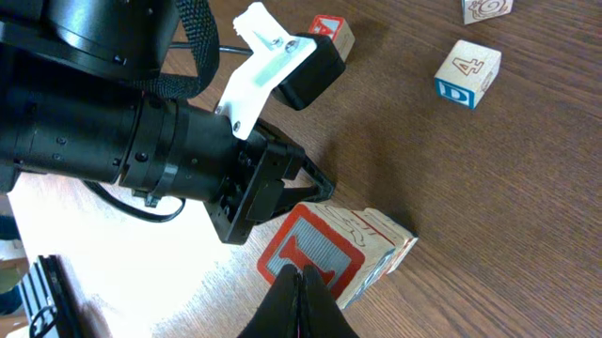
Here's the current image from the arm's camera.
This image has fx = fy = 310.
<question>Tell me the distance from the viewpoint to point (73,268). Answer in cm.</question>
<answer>about 41.8 centimetres</answer>
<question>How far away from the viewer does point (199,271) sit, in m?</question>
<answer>about 0.313 metres</answer>
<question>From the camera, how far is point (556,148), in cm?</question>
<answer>about 19.7 centimetres</answer>
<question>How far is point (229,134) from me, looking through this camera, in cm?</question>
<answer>about 18.1 centimetres</answer>
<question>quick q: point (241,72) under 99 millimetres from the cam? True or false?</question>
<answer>false</answer>
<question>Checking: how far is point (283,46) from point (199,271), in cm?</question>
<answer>about 24.0 centimetres</answer>
